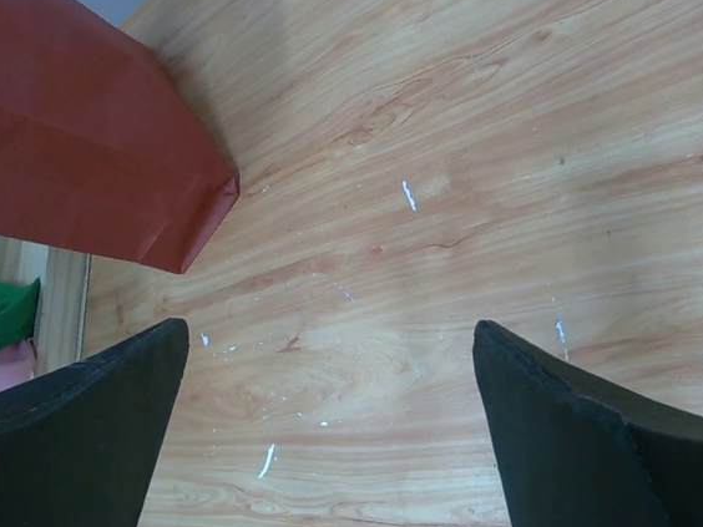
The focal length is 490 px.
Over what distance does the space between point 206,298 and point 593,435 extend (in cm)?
44.7

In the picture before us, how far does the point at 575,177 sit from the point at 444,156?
92 mm

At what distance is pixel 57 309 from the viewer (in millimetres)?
610

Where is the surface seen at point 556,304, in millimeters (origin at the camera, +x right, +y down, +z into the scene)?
(122, 25, 289)

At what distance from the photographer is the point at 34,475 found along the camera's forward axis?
3.06 inches

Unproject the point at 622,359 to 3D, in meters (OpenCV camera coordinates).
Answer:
(0.149, 0.053, 0.264)

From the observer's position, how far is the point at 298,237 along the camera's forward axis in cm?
42.1

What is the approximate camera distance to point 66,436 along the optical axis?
0.285ft

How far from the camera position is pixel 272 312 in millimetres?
427

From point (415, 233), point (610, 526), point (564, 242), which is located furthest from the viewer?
point (415, 233)

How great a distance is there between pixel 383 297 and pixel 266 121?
222mm

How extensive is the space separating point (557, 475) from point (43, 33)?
1.409ft

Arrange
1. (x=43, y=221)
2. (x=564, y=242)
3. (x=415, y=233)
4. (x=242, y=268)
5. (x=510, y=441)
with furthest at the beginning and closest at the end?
(x=242, y=268), (x=43, y=221), (x=415, y=233), (x=564, y=242), (x=510, y=441)

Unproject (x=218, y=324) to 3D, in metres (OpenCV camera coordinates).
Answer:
(-0.129, 0.059, 0.468)

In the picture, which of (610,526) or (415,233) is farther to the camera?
(415,233)

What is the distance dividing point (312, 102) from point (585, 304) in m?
0.286

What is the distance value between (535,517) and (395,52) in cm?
36.2

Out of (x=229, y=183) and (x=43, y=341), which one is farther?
(x=43, y=341)

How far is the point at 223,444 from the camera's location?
439mm

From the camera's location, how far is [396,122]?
0.378 m

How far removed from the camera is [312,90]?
43.8 cm

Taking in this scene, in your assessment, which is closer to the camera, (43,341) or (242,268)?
(242,268)

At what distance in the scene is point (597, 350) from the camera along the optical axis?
0.892 feet
